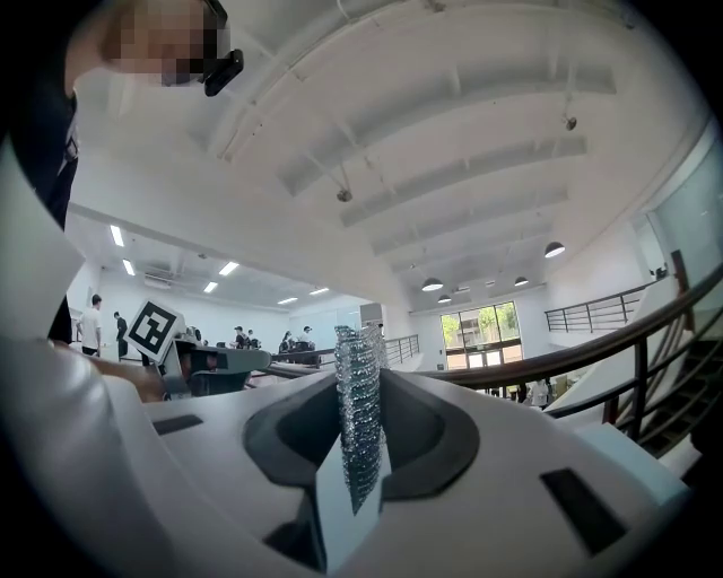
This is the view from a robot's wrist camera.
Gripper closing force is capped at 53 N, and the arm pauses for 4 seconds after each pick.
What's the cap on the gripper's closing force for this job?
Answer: 53 N
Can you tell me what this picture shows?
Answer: A fisheye view from a gripper with a shiny, textured item at its tip, inside a bright, high-ceilinged building with railings and people in the background.
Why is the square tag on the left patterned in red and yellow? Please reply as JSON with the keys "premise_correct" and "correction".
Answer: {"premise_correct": false, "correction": "The square tag on the left has a black and white pattern, not red and yellow."}
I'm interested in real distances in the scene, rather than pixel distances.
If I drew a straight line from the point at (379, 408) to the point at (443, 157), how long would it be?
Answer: Somewhere around 3.56m.
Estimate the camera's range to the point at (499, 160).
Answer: Looks like 2.23m.
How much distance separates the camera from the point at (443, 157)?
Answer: Roughly 2.41m.
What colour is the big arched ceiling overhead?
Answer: White
